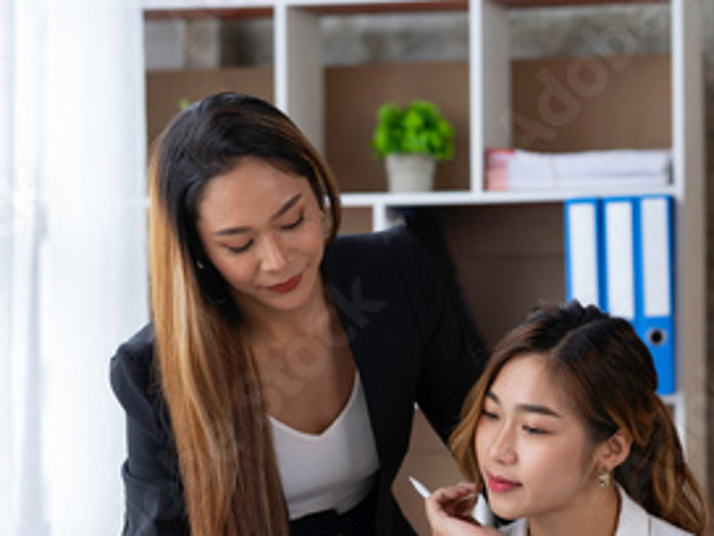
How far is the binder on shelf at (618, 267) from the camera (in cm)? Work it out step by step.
Endpoints: (620, 198), (623, 318)
True size ≈ 16.5 cm
Size in the image = √((623 - 620)² + (318 - 198)²) = 120 px
Focal length ≈ 2940 px
Depth = focal length · true size / size in the image = 2940 · 16.5 / 120 = 404.2 cm
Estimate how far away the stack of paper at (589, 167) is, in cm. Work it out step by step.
Endpoints: (485, 169), (670, 172)
True size ≈ 25.9 cm
Size in the image = √((670 - 485)² + (172 - 169)²) = 185 px
Depth = focal length · true size / size in the image = 2940 · 25.9 / 185 = 411.6 cm
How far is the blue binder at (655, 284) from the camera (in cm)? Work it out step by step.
Endpoints: (656, 196), (659, 392)
True size ≈ 26.9 cm
Size in the image = √((659 - 656)² + (392 - 196)²) = 196 px
Depth = focal length · true size / size in the image = 2940 · 26.9 / 196 = 403.5 cm
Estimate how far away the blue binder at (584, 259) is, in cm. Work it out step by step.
Endpoints: (581, 200), (583, 304)
True size ≈ 14.3 cm
Size in the image = √((583 - 581)² + (304 - 200)²) = 104 px
Depth = focal length · true size / size in the image = 2940 · 14.3 / 104 = 404.2 cm
